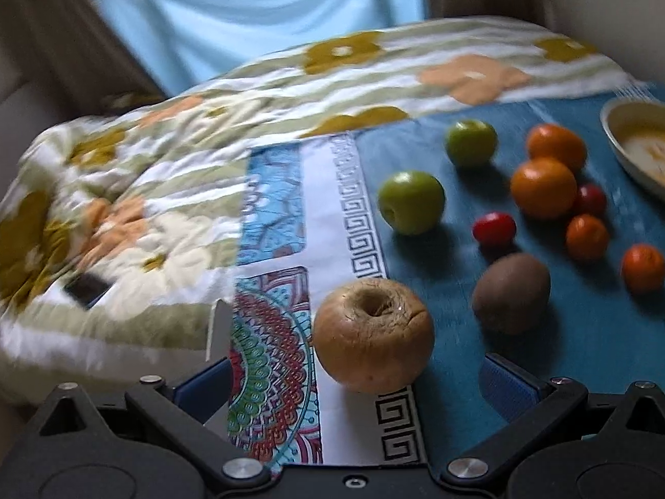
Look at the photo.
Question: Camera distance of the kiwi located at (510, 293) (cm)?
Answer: 22.9 centimetres.

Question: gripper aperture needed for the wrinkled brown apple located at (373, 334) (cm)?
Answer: 6.8 centimetres.

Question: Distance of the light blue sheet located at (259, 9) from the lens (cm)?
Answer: 125.2 centimetres.

